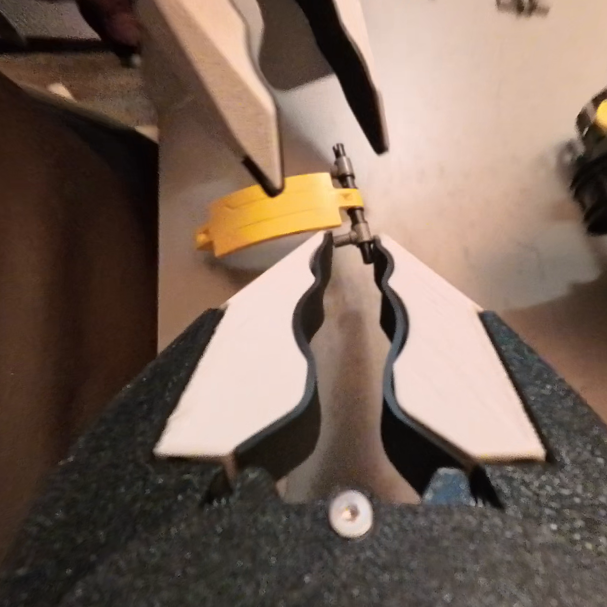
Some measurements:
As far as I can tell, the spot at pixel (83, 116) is 21.0 centimeters from the camera.
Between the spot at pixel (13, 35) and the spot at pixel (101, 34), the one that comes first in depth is the spot at pixel (101, 34).
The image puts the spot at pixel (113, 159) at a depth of 19.9 centimeters.
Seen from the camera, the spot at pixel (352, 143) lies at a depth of 19.4 centimeters.
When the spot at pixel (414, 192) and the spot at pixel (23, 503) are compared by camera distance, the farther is the spot at pixel (414, 192).
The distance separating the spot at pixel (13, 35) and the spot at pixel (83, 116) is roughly 11.1 centimeters.
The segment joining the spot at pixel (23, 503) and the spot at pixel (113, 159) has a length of 14.8 centimeters.
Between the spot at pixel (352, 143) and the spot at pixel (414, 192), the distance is 4.3 centimeters.
